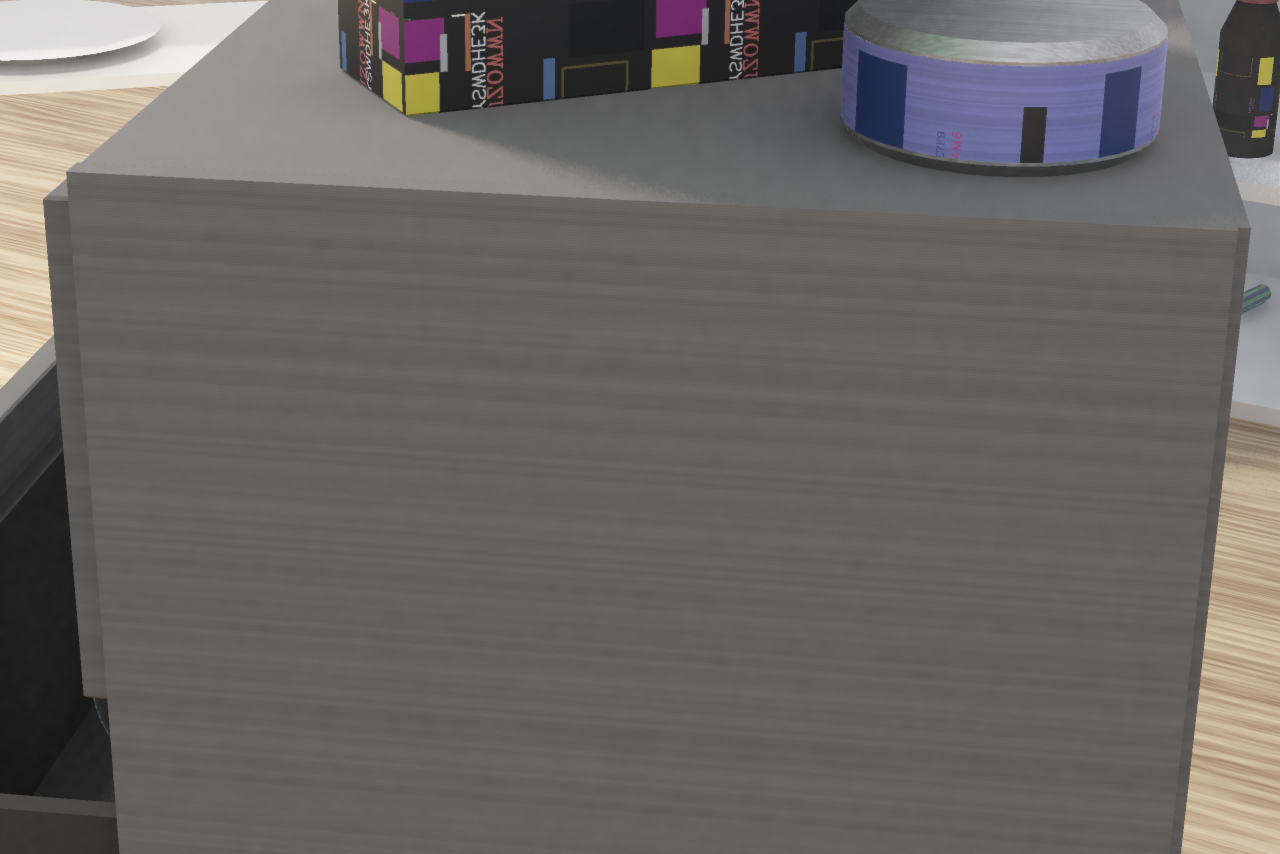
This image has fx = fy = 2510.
Need to know the nearer one: point (1159, 465) or point (332, 12). Answer in a sentence.

Point (1159, 465) is in front.

What's the 3D distance the can at pixel (1004, 83) to point (1208, 627), in millimeters? Tell me briefly.

905 mm

Camera distance of point (611, 610), in millimeters? Answer in a sentence.

It's 662 mm away.

What is the depth value of point (1208, 627), in millimeters? Answer in a sentence.

That's 1476 mm.

Tell me how far it is between point (332, 12) and point (611, 610). Give it in millimeters. Tell me briefly.

Best guess: 243 mm.

Need depth of the can at pixel (1004, 83) from the camera. Give it in millimeters. Tell me briefly.

628 mm.

how far apart point (813, 757) and point (1159, 465)
Give it in millimeters. Tell me briefly.

Around 123 mm.

